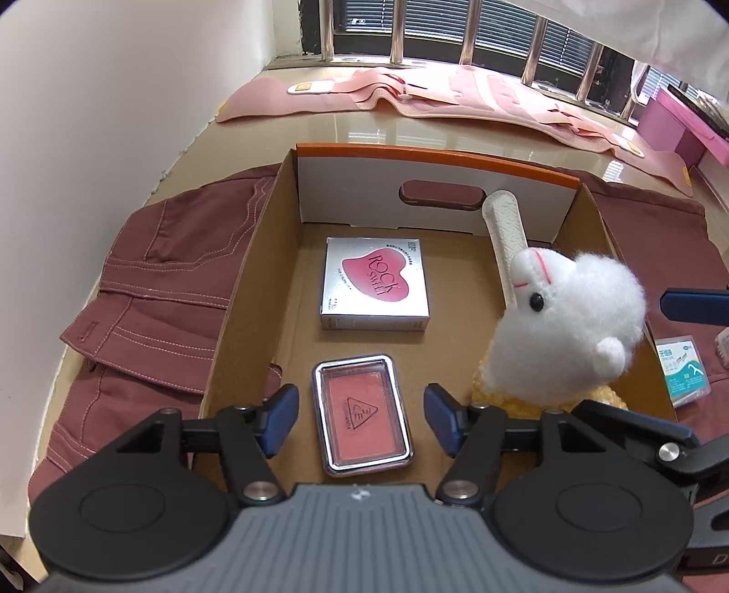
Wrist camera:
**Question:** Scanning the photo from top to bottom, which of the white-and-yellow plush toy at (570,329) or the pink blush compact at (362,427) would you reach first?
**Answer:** the white-and-yellow plush toy

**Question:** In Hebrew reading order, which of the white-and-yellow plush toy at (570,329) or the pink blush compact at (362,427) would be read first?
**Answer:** the white-and-yellow plush toy

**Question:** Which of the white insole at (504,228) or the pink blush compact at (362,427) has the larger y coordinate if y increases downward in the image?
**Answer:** the pink blush compact

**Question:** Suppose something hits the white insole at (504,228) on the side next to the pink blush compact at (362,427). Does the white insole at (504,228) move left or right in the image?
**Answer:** right

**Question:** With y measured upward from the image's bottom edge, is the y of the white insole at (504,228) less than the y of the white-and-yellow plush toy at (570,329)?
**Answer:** no

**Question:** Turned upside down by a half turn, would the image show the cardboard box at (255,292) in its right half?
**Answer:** yes

